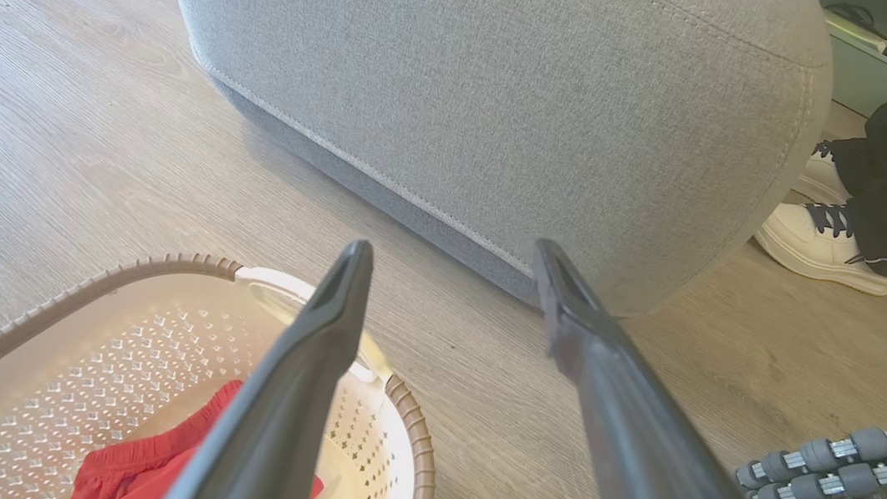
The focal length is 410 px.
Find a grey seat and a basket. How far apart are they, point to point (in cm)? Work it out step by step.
Grey seat: at (517, 83), depth ~ 26.7 cm
Basket: at (58, 350), depth ~ 22.2 cm
Gap across the image ~ 31.0 cm
Depth gap = 26.7 - 22.2 = 4.5 cm
Straight-line distance = sqrt(gap across the image**2 + depth gap**2) = sqrt(31.0**2 + 4.5**2) = 31.3 cm
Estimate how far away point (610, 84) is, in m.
0.24
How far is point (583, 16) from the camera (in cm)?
23.7
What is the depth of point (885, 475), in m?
0.25
